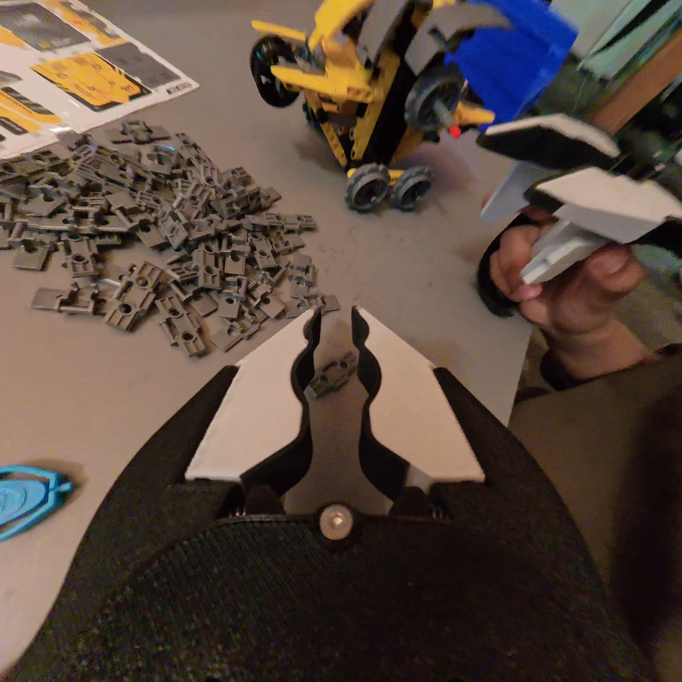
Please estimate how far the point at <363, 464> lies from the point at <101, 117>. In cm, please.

28.6 cm

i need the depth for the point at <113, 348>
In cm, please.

14.4 cm

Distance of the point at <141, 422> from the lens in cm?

13.6 cm

